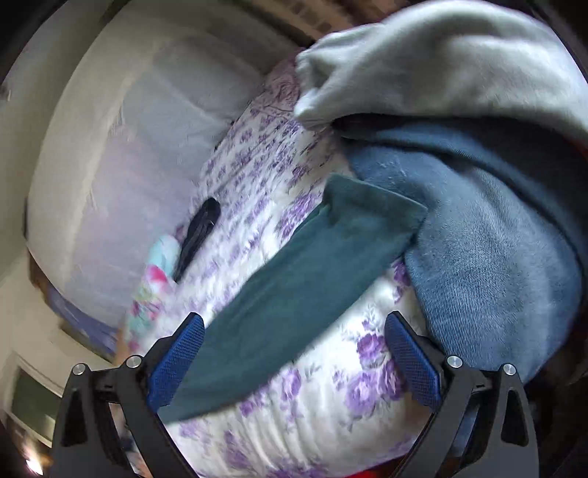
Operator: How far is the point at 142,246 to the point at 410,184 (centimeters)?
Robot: 120.6 cm
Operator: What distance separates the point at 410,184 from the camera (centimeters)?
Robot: 11.2 cm
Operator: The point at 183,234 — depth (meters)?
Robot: 0.971 m
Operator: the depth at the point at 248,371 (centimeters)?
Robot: 15.5 cm
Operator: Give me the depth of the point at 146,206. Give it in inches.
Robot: 34.8 in
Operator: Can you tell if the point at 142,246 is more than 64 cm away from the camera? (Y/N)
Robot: Y
